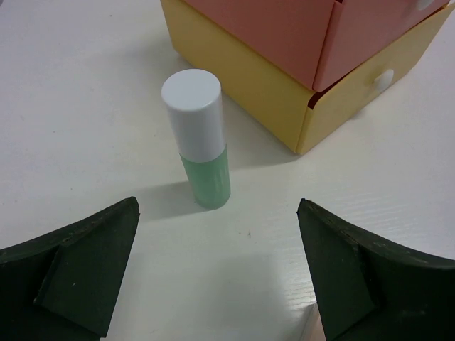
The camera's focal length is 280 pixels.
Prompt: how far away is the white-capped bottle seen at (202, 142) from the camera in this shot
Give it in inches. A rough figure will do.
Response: About 6 inches from the camera.

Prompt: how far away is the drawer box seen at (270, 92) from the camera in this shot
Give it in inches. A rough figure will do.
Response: About 9 inches from the camera.

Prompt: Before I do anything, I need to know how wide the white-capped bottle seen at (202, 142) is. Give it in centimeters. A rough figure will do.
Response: Probably around 3 centimeters.

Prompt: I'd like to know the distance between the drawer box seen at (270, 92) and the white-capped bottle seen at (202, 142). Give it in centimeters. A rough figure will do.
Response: About 10 centimeters.

